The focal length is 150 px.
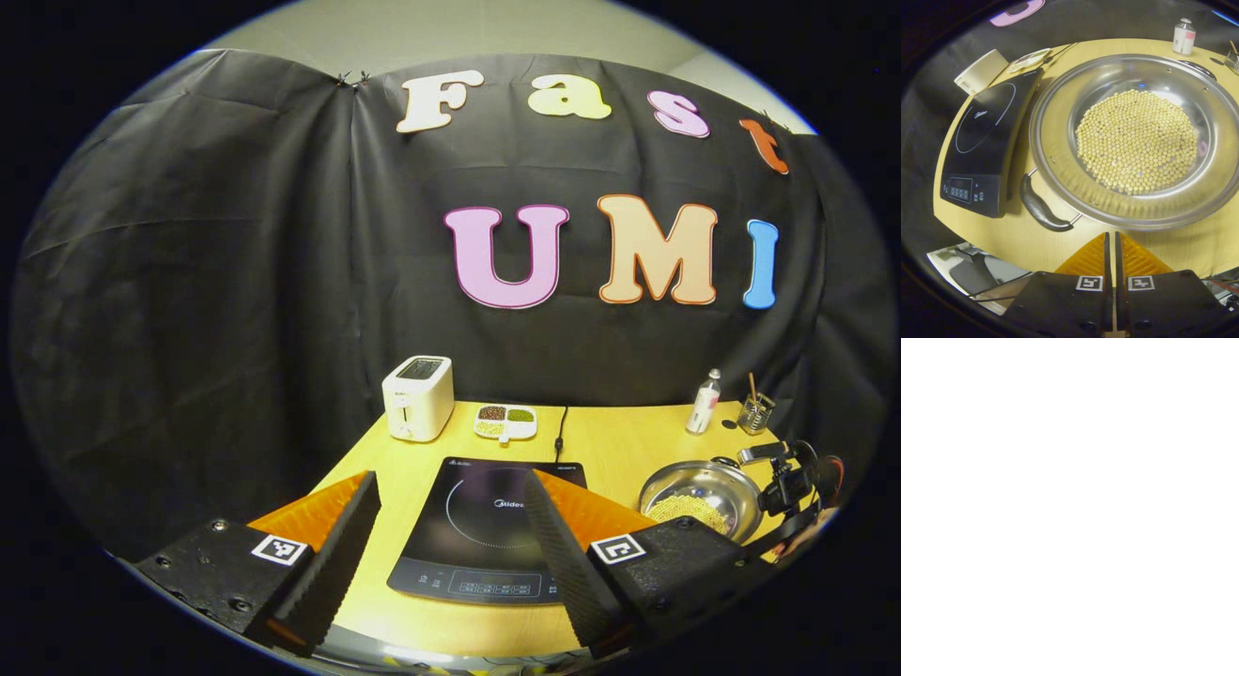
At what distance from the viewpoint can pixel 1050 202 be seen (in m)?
0.234

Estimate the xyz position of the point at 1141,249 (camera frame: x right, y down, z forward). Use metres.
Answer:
(0.052, 0.073, 0.094)

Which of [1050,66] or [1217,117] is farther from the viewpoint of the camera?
[1050,66]

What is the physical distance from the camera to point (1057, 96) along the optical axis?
21.4 centimetres

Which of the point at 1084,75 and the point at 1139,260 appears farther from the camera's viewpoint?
the point at 1084,75

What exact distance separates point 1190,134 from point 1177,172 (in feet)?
0.248

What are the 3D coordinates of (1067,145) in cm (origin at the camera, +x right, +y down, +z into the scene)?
(-0.4, -3.9, 22.3)

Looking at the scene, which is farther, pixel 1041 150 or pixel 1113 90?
pixel 1113 90

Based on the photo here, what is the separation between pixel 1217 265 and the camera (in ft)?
0.320

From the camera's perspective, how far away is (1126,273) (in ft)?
0.222

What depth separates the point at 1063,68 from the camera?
33.1cm

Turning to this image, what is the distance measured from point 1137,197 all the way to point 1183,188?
0.203 ft

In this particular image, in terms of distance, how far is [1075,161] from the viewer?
0.710 feet

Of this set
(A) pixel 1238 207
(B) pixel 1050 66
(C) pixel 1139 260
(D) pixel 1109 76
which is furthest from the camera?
(B) pixel 1050 66

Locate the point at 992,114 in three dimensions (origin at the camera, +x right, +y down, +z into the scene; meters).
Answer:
(-0.171, -0.126, 0.268)

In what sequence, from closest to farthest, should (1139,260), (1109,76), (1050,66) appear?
(1139,260), (1109,76), (1050,66)

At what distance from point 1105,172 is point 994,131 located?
8.52 inches

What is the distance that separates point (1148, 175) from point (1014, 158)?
23.6 cm

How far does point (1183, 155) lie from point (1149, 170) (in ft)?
0.195

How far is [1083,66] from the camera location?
201 mm

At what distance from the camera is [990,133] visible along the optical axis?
0.250 meters

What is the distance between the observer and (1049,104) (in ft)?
0.684

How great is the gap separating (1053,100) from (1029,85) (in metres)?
0.115
